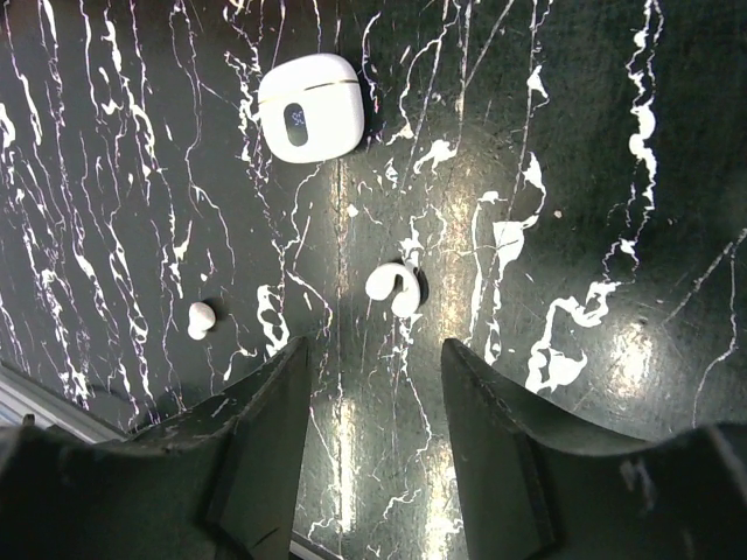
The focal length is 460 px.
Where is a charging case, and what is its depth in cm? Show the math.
Pixel: (309, 93)
Edges: (298, 59), (323, 158)
Size in pixels = sqrt((323 - 298)^2 + (158 - 59)^2) = 102 px
True size ≈ 4.3 cm
Depth = focal length * true size / size in pixels = 460 * 4.3 / 102 = 19.4 cm
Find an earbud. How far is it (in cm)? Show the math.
Pixel: (379, 285)
Edges: (373, 271), (419, 302)
Size in pixels = sqrt((419 - 373)^2 + (302 - 271)^2) = 55 px
True size ≈ 2.7 cm
Depth = focal length * true size / size in pixels = 460 * 2.7 / 55 = 22.6 cm
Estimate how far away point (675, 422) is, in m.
0.182
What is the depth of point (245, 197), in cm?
26.9
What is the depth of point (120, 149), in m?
0.318
